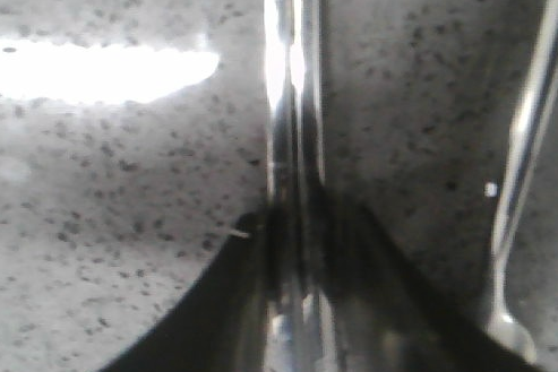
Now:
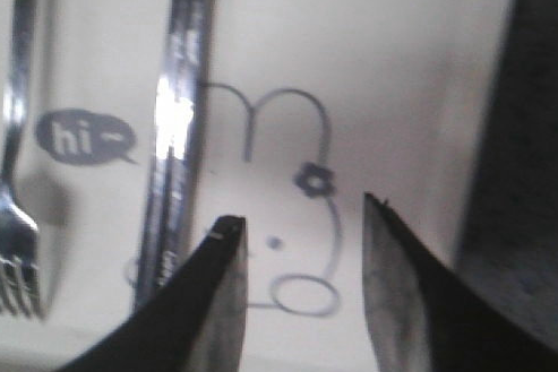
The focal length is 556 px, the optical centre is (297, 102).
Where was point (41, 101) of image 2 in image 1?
out of view
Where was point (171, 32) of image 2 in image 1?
out of view
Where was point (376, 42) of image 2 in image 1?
out of view
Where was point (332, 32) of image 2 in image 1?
out of view
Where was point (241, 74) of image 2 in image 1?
out of view
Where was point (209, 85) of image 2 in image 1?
out of view
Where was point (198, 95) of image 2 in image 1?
out of view
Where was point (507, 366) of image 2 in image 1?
on the gripper
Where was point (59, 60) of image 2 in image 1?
out of view
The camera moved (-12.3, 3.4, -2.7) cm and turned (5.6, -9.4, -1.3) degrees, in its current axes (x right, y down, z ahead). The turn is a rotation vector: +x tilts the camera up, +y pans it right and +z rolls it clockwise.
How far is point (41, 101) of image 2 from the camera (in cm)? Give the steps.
Same point in image 1: out of view, so can't triangulate
Depth ≈ 17.0 cm
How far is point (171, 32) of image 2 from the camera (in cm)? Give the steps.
Same point in image 1: out of view, so can't triangulate
Depth ≈ 16.1 cm
